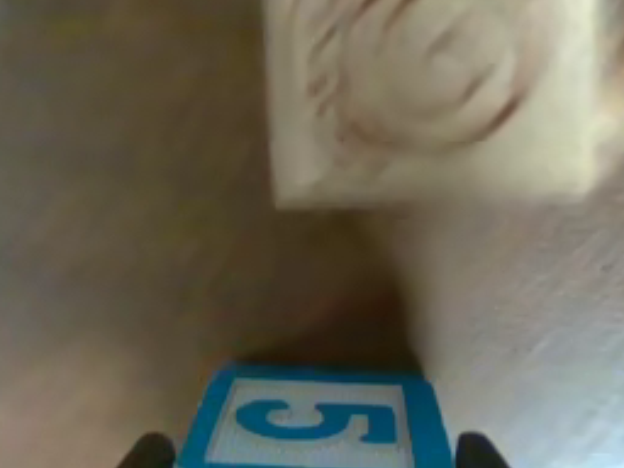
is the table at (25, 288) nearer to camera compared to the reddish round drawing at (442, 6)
no
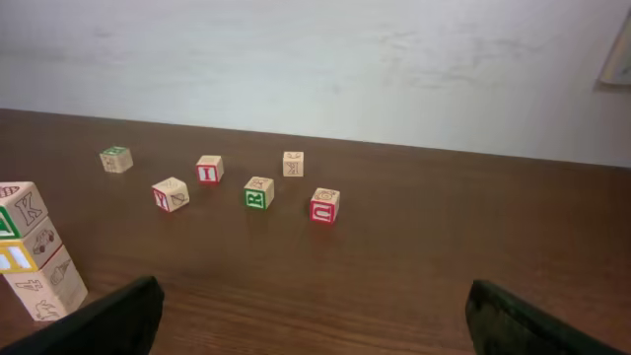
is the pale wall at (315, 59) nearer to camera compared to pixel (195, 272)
no
